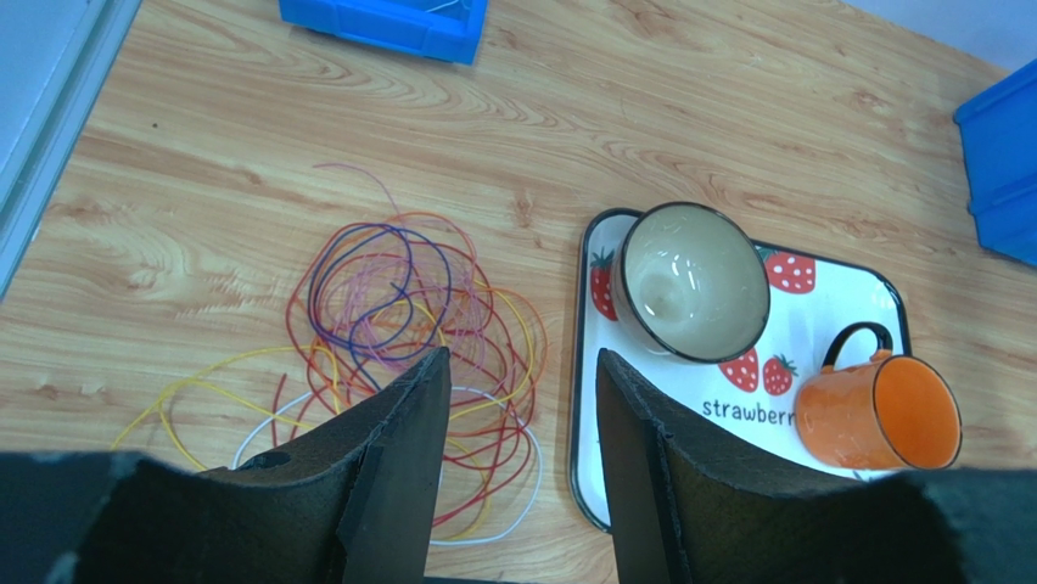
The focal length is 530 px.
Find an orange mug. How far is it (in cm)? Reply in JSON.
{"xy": [898, 422], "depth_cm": 43.3}
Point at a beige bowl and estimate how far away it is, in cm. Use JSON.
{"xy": [689, 273], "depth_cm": 44.8}
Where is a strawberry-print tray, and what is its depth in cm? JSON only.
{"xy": [829, 292], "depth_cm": 52.4}
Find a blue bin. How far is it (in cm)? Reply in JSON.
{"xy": [995, 118], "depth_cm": 64.0}
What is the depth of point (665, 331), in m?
0.44
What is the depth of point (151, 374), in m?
0.34
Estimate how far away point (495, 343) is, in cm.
40.8
